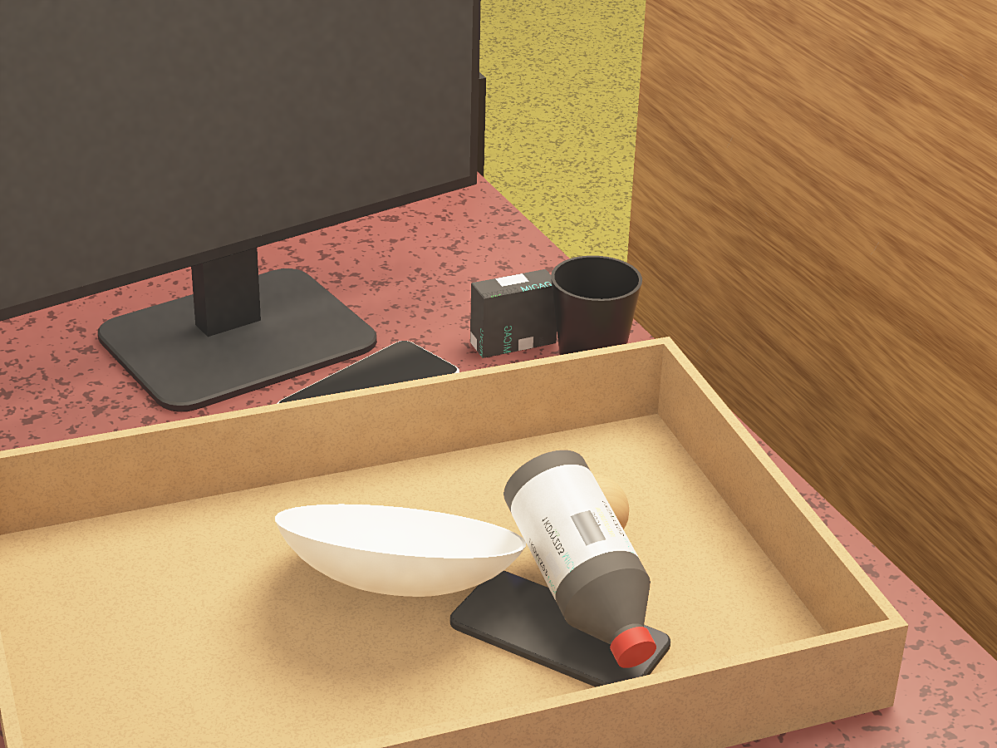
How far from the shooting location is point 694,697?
123.1 centimetres

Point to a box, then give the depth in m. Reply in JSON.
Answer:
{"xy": [513, 313], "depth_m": 1.673}

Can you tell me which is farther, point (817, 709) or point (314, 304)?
point (314, 304)

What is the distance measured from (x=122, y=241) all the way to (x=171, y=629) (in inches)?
15.05

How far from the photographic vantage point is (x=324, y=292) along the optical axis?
69.34 inches

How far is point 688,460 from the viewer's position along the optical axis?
1.552 m

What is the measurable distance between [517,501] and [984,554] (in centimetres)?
53.8

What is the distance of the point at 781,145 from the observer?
183.4 centimetres

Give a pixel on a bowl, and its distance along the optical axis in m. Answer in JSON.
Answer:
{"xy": [400, 539], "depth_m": 1.444}

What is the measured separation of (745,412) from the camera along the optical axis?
2.014 m

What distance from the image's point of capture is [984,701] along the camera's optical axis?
1315mm

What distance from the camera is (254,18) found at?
154.7 cm

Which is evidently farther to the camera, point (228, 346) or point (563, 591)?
point (228, 346)

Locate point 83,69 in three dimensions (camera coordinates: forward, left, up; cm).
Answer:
(147.7, 33.4, 24.5)

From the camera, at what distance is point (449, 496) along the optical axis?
4.924ft

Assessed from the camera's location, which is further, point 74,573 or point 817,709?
point 74,573

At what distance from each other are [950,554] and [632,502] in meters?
0.395

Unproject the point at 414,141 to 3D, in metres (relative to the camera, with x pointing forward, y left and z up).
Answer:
(1.708, 0.078, 0.216)

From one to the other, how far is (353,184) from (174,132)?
0.653 feet
